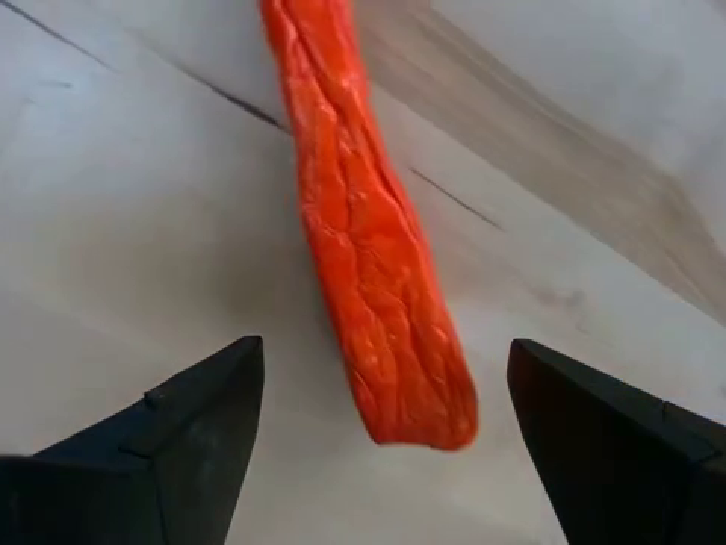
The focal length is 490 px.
From the viewpoint of this photo, point [362, 90] is 0.097 meters away.
Between point [362, 90] and the red pepper near [371, 259], the distance is 0.034 meters.
The red pepper near [371, 259] is at a depth of 0.102 meters.
